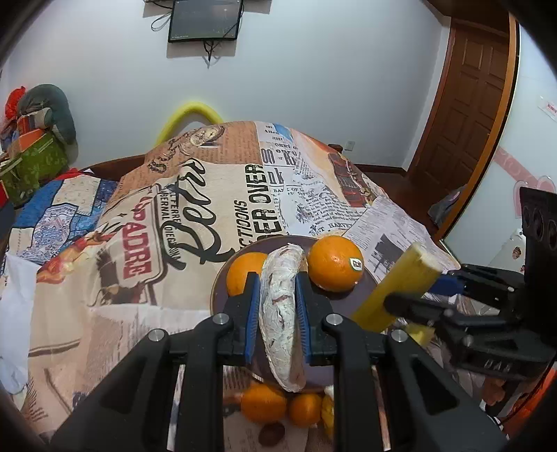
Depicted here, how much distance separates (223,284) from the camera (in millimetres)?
214

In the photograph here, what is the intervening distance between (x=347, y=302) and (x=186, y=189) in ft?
1.01

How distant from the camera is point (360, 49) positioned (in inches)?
43.04

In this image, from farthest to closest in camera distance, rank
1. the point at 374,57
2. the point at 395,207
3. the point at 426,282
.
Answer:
the point at 374,57 → the point at 395,207 → the point at 426,282

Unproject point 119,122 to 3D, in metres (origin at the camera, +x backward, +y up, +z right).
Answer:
(-0.962, 0.648, -1.018)

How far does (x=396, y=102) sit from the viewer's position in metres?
1.50

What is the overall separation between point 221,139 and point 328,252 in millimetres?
406

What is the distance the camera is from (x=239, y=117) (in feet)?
4.18

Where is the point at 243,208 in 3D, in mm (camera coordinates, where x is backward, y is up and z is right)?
(-360, 26, -60)

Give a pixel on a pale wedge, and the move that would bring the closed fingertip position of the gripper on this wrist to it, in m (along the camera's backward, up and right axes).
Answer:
(281, 313), offset (0.032, -0.009, 0.001)

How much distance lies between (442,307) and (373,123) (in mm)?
1919

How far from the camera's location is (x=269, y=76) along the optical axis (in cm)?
113.1

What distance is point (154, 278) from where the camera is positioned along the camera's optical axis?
202mm

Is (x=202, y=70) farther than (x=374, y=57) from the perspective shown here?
No

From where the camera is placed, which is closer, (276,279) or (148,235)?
(276,279)

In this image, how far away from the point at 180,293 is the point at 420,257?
0.22 m

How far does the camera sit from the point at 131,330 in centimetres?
15.1

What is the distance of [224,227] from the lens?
0.31 metres
